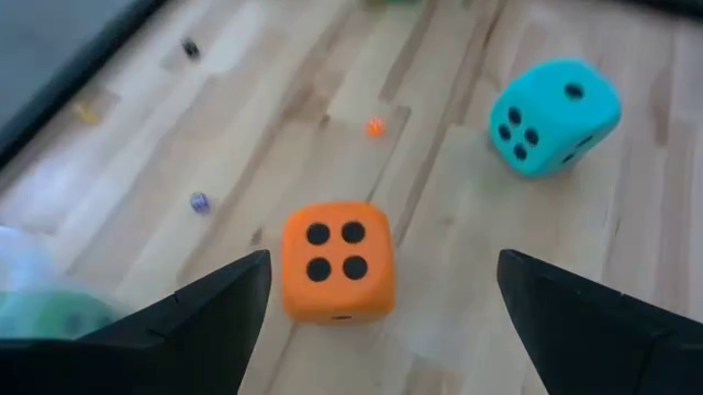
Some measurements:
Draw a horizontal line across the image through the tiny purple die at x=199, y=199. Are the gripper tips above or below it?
Below

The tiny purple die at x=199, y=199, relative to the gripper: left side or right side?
Left

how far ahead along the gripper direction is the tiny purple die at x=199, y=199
22.0 cm

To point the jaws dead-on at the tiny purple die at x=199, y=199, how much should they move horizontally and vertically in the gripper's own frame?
Left by 15.8 cm, down by 5.8 cm

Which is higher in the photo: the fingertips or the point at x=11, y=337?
The fingertips

